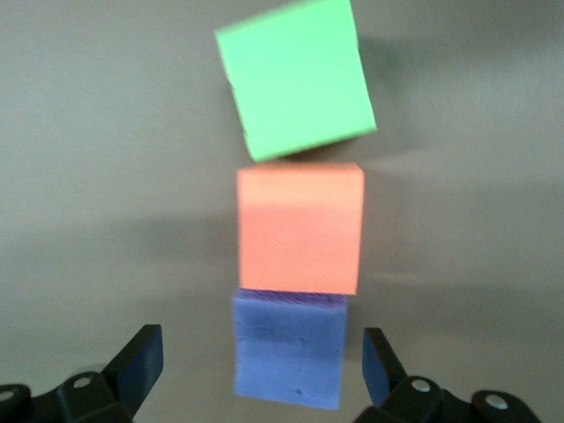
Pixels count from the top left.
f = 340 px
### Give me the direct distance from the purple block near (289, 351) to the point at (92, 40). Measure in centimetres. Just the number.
22.8

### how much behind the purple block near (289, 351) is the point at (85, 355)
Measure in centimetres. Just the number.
9.0

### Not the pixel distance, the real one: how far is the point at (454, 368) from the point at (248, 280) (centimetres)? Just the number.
16.2

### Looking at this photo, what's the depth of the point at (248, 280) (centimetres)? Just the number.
17.5

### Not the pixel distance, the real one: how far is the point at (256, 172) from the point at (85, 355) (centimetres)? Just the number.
22.2

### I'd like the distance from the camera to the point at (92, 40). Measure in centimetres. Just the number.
22.0

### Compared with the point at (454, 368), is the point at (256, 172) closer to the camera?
Yes.

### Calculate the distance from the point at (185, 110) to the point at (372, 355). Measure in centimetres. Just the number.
18.0

